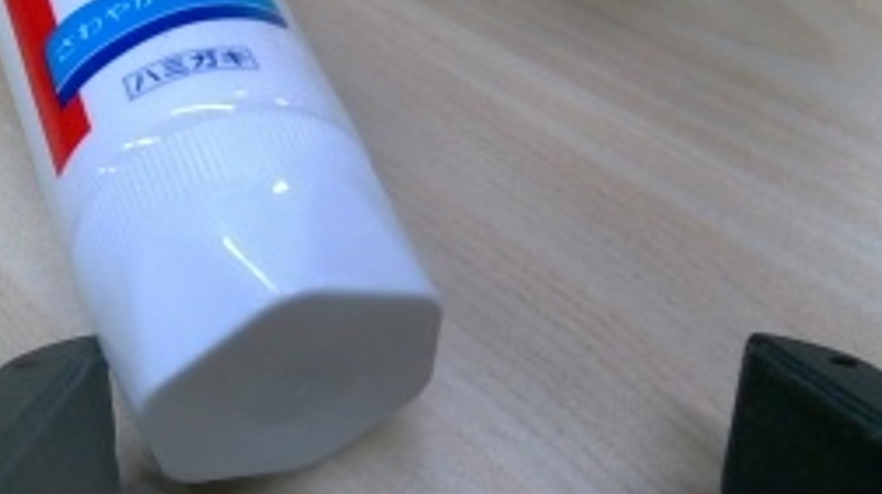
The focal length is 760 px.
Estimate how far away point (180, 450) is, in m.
0.09
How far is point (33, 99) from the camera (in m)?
0.10
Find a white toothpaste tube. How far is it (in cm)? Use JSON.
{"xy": [264, 306], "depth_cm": 7.7}
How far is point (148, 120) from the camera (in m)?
0.08
